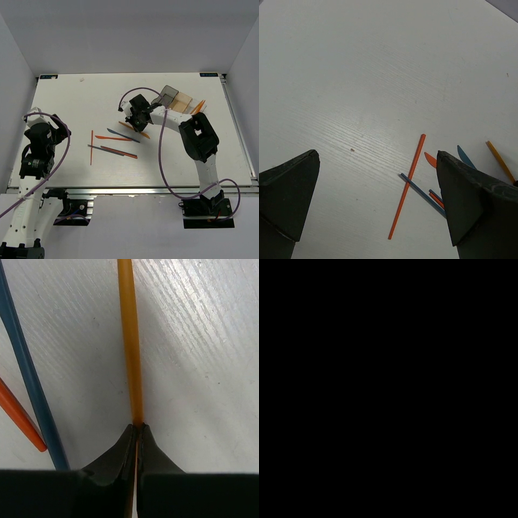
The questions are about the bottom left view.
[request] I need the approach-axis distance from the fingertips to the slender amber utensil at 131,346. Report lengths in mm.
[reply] 24
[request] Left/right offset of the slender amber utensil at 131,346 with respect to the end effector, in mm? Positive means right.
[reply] -4
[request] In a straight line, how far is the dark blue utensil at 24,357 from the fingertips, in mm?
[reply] 78
